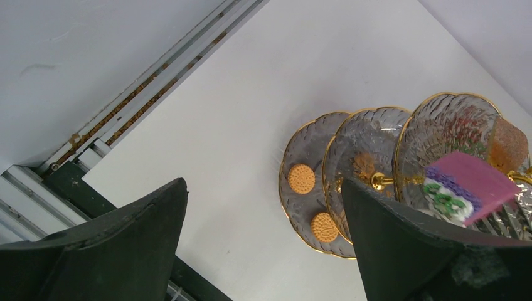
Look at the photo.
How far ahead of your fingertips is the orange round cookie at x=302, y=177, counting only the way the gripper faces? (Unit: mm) 170 mm
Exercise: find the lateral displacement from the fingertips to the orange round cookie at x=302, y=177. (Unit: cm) 6.0 cm to the right
